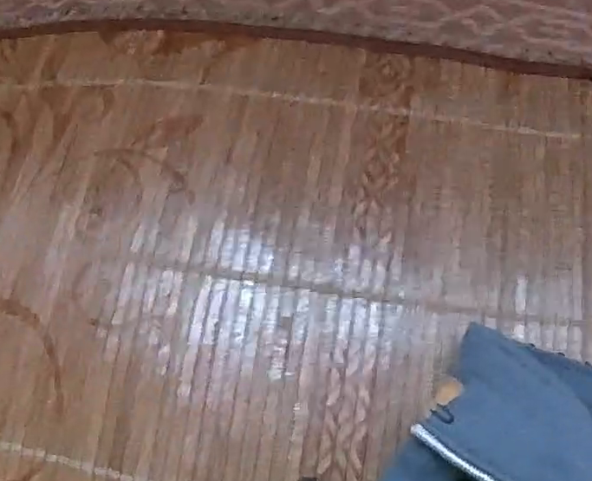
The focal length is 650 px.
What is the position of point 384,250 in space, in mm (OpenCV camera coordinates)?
(27, 3, 201)

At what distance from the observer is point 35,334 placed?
197mm

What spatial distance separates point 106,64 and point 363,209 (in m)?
0.116

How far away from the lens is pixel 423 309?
193mm

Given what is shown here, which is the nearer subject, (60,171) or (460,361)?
(460,361)

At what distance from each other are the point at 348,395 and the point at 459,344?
36mm

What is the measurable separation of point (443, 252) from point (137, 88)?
12.5 cm

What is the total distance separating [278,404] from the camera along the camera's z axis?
0.184 meters

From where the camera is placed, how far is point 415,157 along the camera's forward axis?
0.215 metres

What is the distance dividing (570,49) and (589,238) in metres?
0.083

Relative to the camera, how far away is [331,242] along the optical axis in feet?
0.667

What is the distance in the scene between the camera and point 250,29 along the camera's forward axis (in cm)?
24.2

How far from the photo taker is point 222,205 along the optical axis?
21.1 cm

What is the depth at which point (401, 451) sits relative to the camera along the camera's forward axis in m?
0.173

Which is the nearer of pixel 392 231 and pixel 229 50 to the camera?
pixel 392 231

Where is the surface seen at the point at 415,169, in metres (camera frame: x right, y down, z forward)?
(0.039, -0.024, 0.213)

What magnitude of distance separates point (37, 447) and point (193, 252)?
0.077 m

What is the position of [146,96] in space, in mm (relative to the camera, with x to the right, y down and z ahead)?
(-55, -53, 232)

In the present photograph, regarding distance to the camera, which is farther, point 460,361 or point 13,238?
point 13,238

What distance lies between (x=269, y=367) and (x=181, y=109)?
0.098m

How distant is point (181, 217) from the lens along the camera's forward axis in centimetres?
21.0
